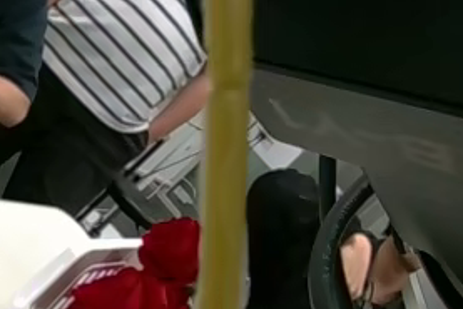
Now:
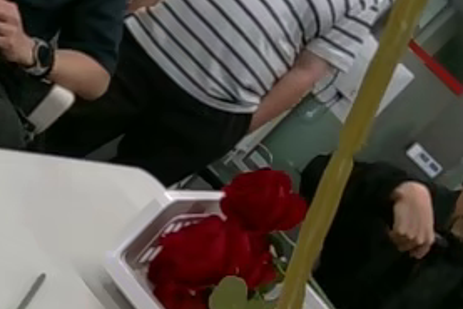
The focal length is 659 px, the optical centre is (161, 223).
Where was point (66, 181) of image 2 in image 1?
out of view
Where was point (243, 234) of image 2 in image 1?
[160, 286]
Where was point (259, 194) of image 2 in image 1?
[178, 245]
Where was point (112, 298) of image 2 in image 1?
out of view
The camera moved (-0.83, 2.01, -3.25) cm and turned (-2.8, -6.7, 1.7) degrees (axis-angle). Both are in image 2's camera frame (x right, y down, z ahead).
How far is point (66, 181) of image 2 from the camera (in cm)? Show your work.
Match in image 1: out of view, so can't triangulate
Depth ~ 85.1 cm
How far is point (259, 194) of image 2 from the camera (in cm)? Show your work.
Match in image 1: (178, 245)
Lens distortion: small
With the camera's turn undone = (178, 245) rotated by (2.8, 6.7, -1.7) degrees = (256, 211)
Parallax in y = 211 - 194 = 17 px
Pixels from centre = 211 - 223 = -12 px
Depth = (focal length * move down - pixels from centre * move ahead) / parallax = (659 * 2.01 - (-12) * (-3.25)) / 17 = (1324.59 - 39) / 17 = 1285.59 / 17 = 75.6 cm
